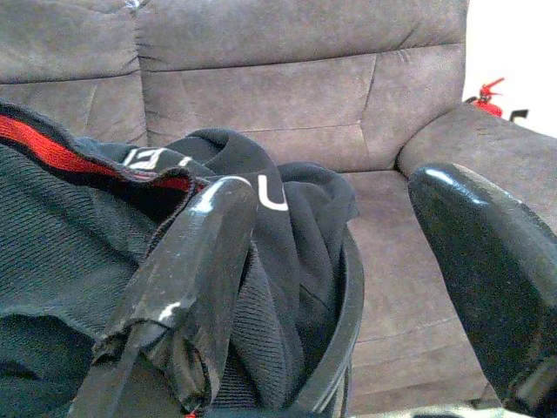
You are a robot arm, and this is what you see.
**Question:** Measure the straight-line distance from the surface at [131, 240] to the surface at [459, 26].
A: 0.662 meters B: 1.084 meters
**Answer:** B

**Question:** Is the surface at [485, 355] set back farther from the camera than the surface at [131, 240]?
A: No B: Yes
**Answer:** A

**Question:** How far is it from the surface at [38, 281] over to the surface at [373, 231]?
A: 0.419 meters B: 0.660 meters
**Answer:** B

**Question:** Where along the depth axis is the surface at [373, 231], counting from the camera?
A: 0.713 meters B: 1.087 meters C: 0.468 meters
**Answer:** A

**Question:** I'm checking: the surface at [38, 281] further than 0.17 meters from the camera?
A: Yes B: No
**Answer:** B

